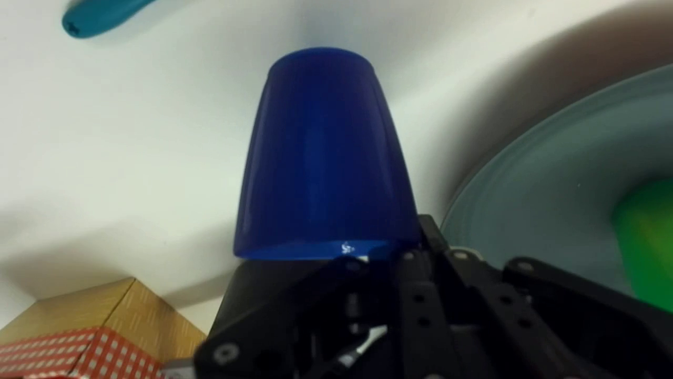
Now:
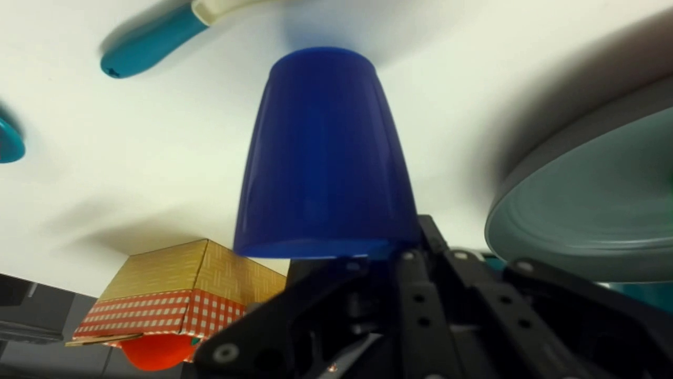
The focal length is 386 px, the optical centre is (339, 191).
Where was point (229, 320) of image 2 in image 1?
[138, 375]
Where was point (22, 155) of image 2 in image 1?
out of view
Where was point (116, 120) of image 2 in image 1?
[64, 94]
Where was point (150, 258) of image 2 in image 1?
[61, 300]
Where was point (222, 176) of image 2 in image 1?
[164, 181]
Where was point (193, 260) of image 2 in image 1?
[110, 298]
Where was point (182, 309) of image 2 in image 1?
[81, 347]
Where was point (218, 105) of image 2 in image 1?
[173, 83]
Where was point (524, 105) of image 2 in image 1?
[466, 114]
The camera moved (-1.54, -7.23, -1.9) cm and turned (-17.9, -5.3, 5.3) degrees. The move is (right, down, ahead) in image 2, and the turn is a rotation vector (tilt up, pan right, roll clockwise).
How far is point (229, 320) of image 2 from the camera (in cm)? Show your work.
Match in image 1: (138, 375)
Lens distortion: small
Without the rotation = (138, 375) rotated by (17.9, 5.3, -5.3) degrees = (208, 252)
Shift in y = 252 − 320 = -68 px
Pixels from centre = 252 − 191 = 61 px
Depth = (focal length × move down − pixels from centre × move ahead) / shift = (386 × (-7.23) − 61 × (-1.9)) / (-68) = (-2790.78 − (-115.9)) / (-68) = -2674.88 / (-68) = 39.3 cm
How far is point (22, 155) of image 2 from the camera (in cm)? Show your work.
Match in image 1: out of view, so can't triangulate
Depth by eye ≈ 27.0 cm
